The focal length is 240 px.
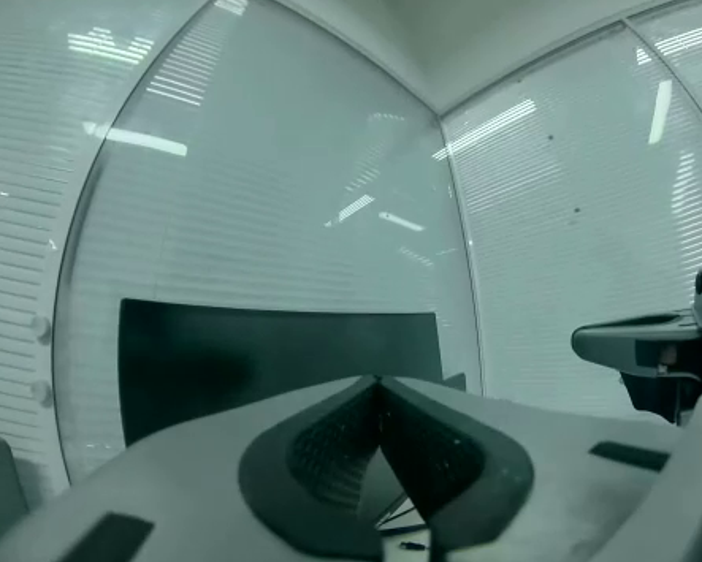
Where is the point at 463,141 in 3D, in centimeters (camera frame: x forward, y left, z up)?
(105.2, -58.3, 73.6)

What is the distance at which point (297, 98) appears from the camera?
579 millimetres

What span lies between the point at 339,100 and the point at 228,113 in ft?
1.333

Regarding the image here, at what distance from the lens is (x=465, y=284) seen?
3.154 feet

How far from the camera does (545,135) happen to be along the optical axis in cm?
71.7

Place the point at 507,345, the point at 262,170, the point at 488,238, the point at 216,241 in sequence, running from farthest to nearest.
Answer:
the point at 488,238 → the point at 507,345 → the point at 262,170 → the point at 216,241

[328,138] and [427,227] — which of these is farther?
[427,227]

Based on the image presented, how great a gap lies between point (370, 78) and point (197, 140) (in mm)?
823

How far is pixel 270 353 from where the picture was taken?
0.255 m

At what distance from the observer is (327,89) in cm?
65.8

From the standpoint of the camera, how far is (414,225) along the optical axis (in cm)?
80.2

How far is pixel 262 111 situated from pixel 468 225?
3.140 feet

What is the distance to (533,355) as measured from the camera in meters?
0.763

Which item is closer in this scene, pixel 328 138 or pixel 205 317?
pixel 205 317

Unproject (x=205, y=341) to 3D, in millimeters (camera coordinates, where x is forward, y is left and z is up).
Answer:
(208, 136, -57)

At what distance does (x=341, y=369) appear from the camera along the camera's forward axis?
32.7 cm

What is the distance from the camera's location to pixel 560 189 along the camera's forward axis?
0.692 metres

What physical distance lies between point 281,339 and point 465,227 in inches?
40.95

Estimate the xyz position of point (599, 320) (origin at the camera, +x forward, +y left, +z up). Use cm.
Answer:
(57.7, -85.2, -15.9)

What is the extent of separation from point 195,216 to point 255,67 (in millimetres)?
483

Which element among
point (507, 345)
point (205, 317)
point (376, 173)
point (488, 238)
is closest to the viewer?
point (205, 317)

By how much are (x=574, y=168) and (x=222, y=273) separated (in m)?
1.197

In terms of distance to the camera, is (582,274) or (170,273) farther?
(582,274)
